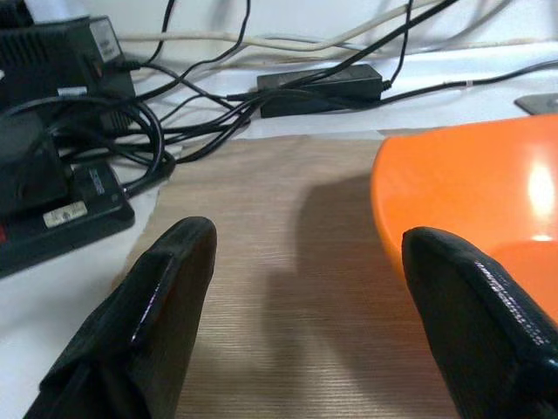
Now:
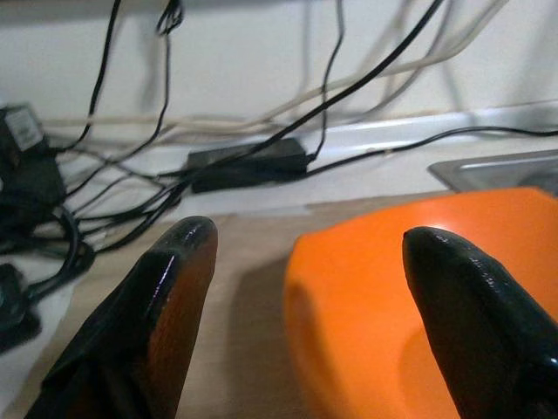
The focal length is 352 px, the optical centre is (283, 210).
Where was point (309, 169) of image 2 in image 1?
[382, 97]
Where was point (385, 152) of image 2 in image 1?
[466, 84]
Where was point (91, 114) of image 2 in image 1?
[164, 30]
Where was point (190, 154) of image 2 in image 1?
[259, 77]
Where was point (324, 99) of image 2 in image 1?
[407, 19]
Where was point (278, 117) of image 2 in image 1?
[353, 40]
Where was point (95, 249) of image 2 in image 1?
[175, 158]
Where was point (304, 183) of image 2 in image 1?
[378, 111]
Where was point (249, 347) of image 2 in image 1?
[333, 248]
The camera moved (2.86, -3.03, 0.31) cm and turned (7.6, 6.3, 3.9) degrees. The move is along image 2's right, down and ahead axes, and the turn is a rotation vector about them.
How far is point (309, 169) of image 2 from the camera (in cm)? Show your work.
In image 1: (382, 97)
Lens distortion: small
Without the rotation = (382, 97) rotated by (-7.6, -6.3, -3.9) degrees = (333, 144)
Parallax in y = 144 - 169 = -25 px
Pixels from centre = 144 - 210 = -66 px
Depth = (focal length * move down - pixels from centre * move ahead) / parallax = (352 * (-3.03) - (-66) * 0.31) / (-25) = (-1066.56 - (-20.46)) / (-25) = -1046.1 / (-25) = 41.8 cm
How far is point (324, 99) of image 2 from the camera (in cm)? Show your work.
In image 1: (407, 19)
Lens distortion: small
Without the rotation = (407, 19) rotated by (-7.6, -6.3, -3.9) degrees = (349, 74)
Parallax in x = 349 - 324 = 25 px
Pixels from centre = 349 - 283 = 66 px
Depth = (focal length * move right - pixels from centre * move ahead) / parallax = (352 * 2.86 - 66 * 0.31) / 25 = (1006.72 - 20.46) / 25 = 986.26 / 25 = 39.5 cm
